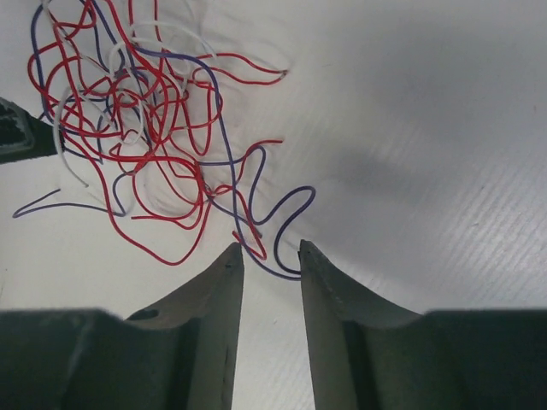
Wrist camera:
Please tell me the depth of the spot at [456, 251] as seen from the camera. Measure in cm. The camera is 15.5 cm from the spot at [456, 251].
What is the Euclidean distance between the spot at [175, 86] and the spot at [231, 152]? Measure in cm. Roughly 5.5 cm.
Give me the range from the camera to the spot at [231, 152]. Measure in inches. Around 7.7 in.
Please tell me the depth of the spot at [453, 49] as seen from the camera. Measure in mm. It's 143 mm away.
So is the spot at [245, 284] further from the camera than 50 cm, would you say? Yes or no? No
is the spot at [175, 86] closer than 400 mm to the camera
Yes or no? Yes
